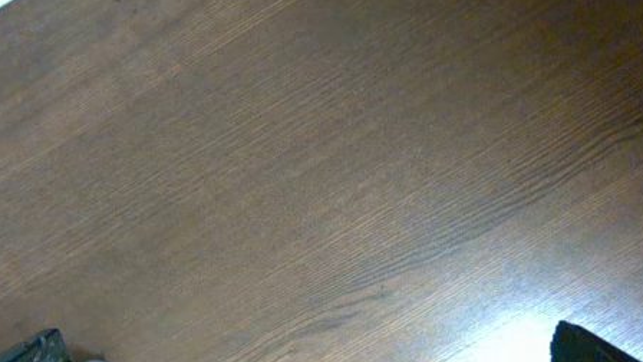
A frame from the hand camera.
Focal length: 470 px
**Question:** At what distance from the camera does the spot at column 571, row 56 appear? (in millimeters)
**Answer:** 446 mm

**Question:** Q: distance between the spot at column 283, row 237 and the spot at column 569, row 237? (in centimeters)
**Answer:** 25.6 cm

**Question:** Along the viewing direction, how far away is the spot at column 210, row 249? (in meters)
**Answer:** 0.416 m

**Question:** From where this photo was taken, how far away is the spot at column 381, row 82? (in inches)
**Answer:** 17.2 in

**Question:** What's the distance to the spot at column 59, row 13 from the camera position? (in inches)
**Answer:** 17.0 in

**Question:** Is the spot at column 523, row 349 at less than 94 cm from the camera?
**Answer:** yes

